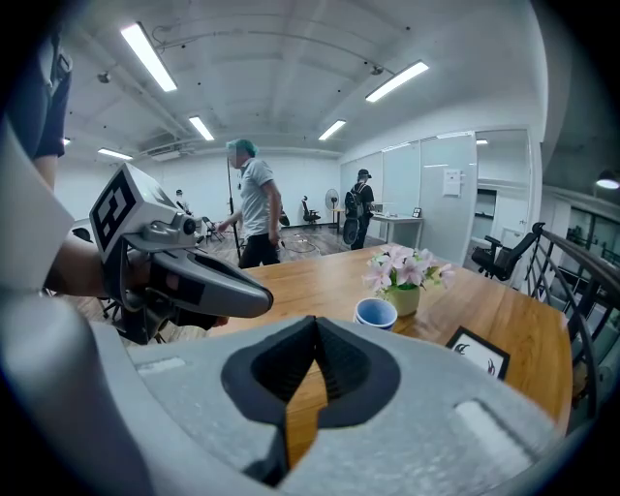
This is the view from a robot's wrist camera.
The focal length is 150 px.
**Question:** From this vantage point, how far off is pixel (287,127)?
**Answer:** approximately 4.0 m

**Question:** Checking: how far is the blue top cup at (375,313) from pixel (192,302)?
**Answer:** approximately 0.3 m

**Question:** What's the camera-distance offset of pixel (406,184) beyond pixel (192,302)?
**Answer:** approximately 2.7 m

